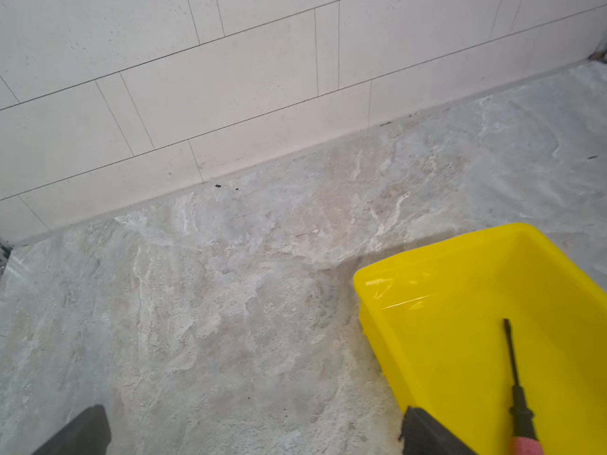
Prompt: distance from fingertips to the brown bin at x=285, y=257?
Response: Not in this picture

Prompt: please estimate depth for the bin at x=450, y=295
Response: ~34.1 centimetres

